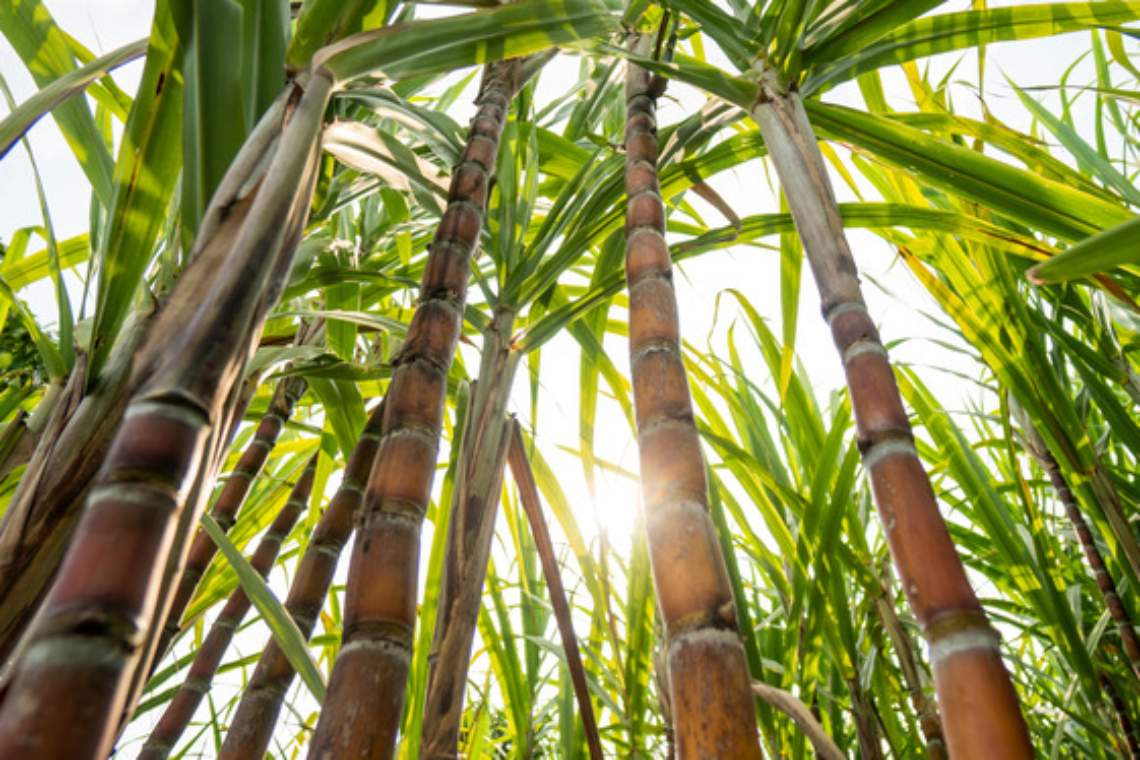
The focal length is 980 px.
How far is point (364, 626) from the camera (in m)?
1.043
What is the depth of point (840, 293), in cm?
116.7
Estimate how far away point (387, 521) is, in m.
1.118
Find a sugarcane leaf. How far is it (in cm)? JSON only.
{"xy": [145, 163], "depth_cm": 127.7}
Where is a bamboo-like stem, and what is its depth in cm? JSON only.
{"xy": [468, 541], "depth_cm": 144.1}
